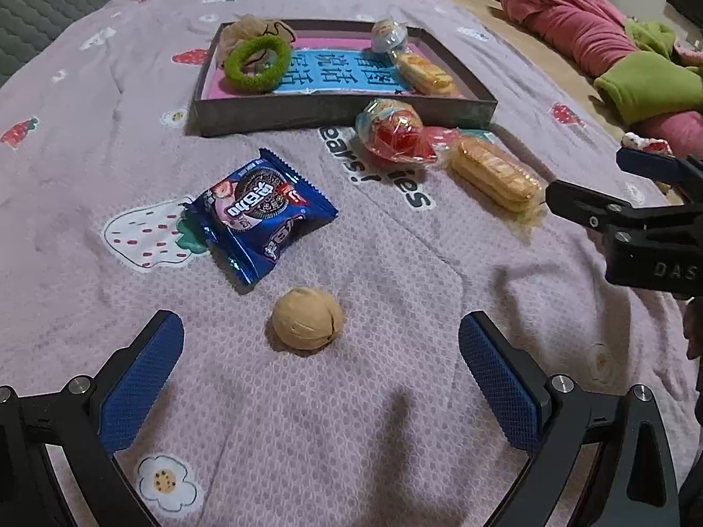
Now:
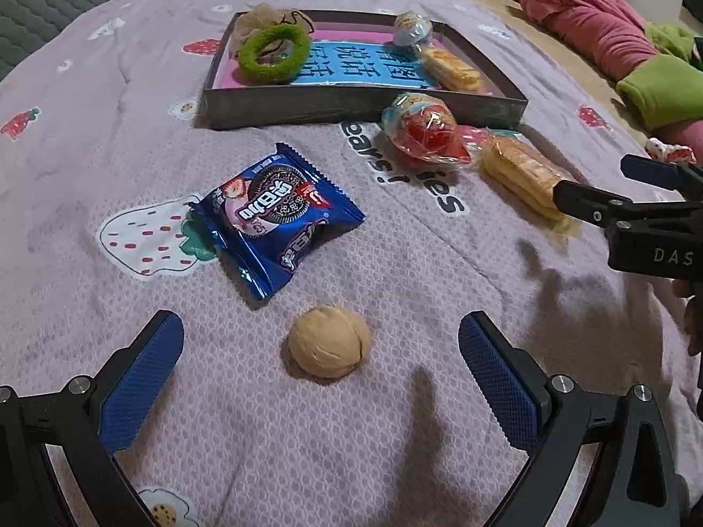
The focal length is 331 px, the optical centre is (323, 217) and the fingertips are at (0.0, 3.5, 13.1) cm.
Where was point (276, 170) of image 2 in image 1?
[259, 172]
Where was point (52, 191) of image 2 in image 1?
[54, 197]
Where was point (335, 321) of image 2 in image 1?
[311, 299]
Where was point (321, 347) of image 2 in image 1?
[298, 321]
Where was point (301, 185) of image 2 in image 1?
[281, 185]
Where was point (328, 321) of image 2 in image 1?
[304, 299]
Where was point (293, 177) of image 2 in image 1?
[274, 179]
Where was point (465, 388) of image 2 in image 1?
[428, 359]
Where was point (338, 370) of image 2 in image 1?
[314, 342]
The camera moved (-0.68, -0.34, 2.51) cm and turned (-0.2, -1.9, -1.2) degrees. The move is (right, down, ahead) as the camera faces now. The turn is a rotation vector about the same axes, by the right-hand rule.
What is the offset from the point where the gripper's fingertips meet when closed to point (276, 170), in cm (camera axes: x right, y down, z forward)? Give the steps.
Match in image 1: (259, 172)
Lens distortion: small
With the camera's turn undone = (259, 172) rotated by (0.2, 1.9, 1.2) degrees = (271, 170)
Shift in x = 271 − 276 = -5 px, too small to triangulate
Estimated depth ≈ 18.3 cm
Right of the camera = (x − centre x) × depth ÷ focal length = (276 − 323) × 18.3 ÷ 331 = -2.6 cm
Down from the camera = (y − centre y) × depth ÷ focal length = (170 − 217) × 18.3 ÷ 331 = -2.6 cm
From the fingertips = (right, down, depth) − fingertips = (-2.6, -2.6, 18.3) − (0.0, 3.5, 13.1) = (-2.6, -6.1, 5.2) cm
Between the fingers? no
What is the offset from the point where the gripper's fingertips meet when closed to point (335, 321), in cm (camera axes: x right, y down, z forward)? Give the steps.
Match in image 1: (311, 299)
Lens distortion: small
With the camera's turn undone = (311, 299) rotated by (0.2, 1.9, 1.2) degrees = (320, 298)
Shift in y = 298 − 321 = -23 px
Pixels from centre = 298 − 217 = 81 px
Depth = (focal length × move down − pixels from centre × move ahead) ÷ shift = (331 × (-0.34) − 81 × 2.51) ÷ (-23) = (-112.54 − 203.31) ÷ (-23) = -315.85 ÷ (-23) = 13.7 cm
Right of the camera = (x − centre x) × depth ÷ focal length = (335 − 323) × 13.7 ÷ 331 = 0.5 cm
Down from the camera = (y − centre y) × depth ÷ focal length = (321 − 217) × 13.7 ÷ 331 = 4.3 cm
From the fingertips = (right, down, depth) − fingertips = (0.5, 4.3, 13.7) − (0.0, 3.5, 13.1) = (0.5, 0.8, 0.6) cm
Between the fingers? maybe
